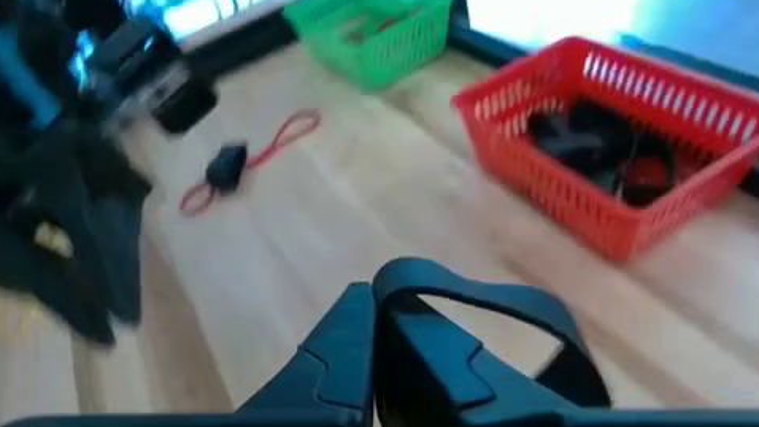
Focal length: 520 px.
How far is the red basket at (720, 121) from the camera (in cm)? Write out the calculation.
Physical size ≈ 14.8 cm
Edge pixels: (524, 59), (719, 198)
Size in pixels = √((719 - 524)² + (198 - 59)²) = 239 px
Distance from the camera = focal length × physical size / size in pixels = 520 × 14.8 / 239 = 32.2 cm
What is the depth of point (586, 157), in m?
0.322
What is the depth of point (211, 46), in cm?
62.4
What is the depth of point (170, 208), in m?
0.438
